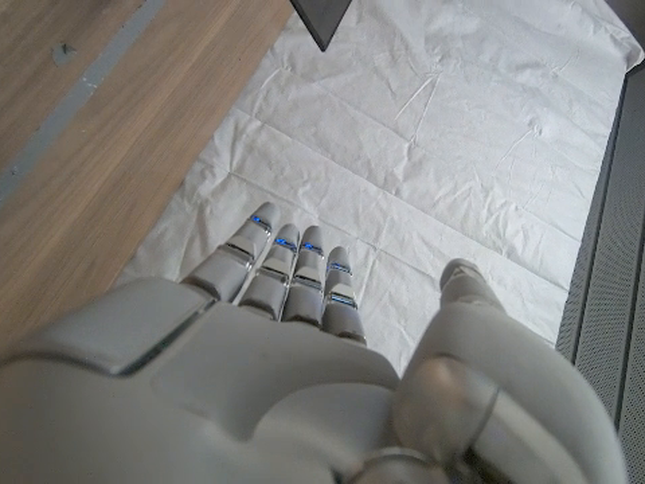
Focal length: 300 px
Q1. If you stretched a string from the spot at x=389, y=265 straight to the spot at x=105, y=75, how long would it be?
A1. About 46.4cm, straight-line.

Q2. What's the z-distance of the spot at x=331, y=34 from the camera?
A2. Depth: 22.1cm.

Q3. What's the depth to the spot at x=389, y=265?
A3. It's 57.0cm away.

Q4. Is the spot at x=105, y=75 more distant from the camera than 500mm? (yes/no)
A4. no

